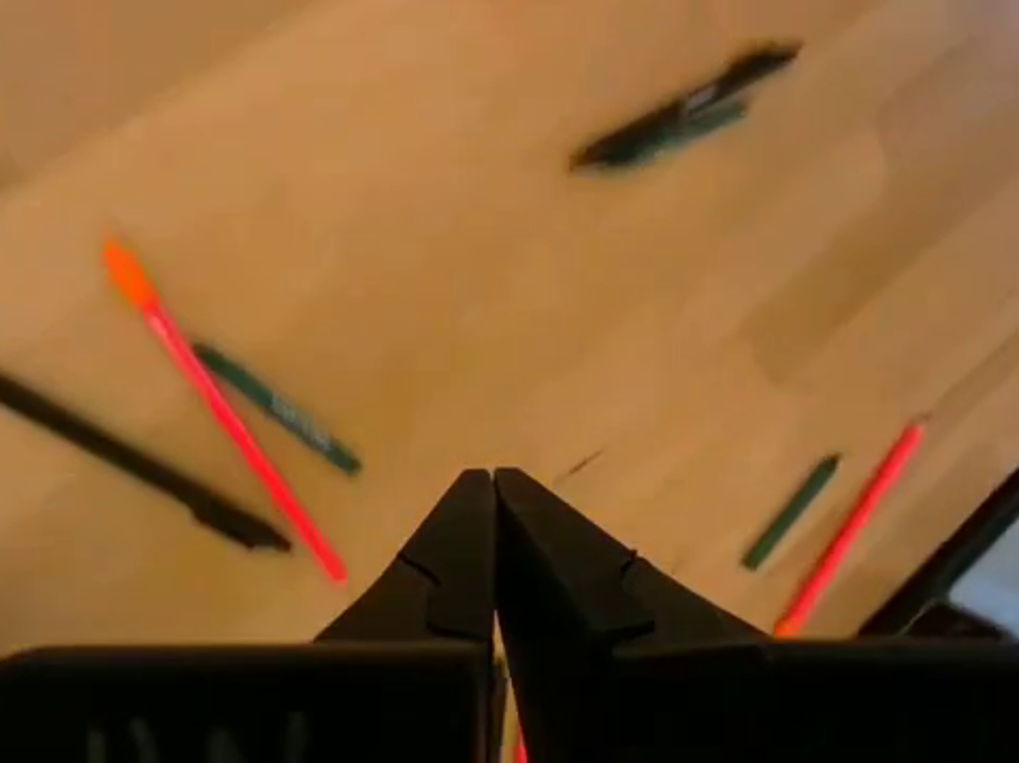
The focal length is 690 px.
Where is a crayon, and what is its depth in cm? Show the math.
Position in the image: (791, 510)
Edges: (746, 567), (837, 454)
Size in pixels = sqrt((837 - 746)**2 + (567 - 454)**2) = 145 px
True size ~ 8.9 cm
Distance = focal length * true size / size in pixels = 690 * 8.9 / 145 = 42.4 cm
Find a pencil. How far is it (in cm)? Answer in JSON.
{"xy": [853, 525], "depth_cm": 42.4}
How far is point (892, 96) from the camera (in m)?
0.385
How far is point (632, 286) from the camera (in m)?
0.346
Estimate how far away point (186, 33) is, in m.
0.261
